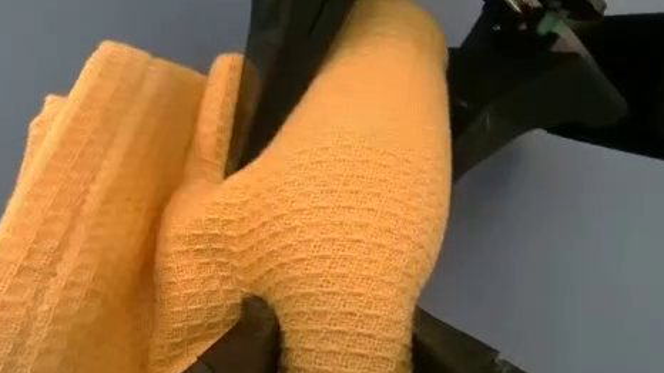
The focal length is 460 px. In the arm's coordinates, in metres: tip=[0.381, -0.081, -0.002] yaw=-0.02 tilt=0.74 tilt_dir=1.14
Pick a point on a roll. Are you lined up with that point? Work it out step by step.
Roll: at (328, 245)
Going straight down, the gripper lands at: (331, 331)
Error right in the image ≈ -0.012 m
Error up in the image ≈ 0.011 m
Image right, in the arm's axes = (cos(yaw), sin(yaw)) = (cos(-0.02), sin(-0.02)) = (1.000, -0.020)
Image up, in the arm's axes = (-sin(yaw), cos(yaw)) = (0.020, 1.000)
Move = error right × image right + error up × image up = -0.012 × (1.000, -0.020) + 0.011 × (0.020, 1.000) = (-0.012, 0.011) m
Goal = tip + move = (0.381, -0.081) + (-0.012, 0.011) = (0.369, -0.070) m
Length of the move = √((-0.012)² + 0.011²) = 0.016 m
Lined up (within 0.02 m)? 0.016 < 0.02, so yes
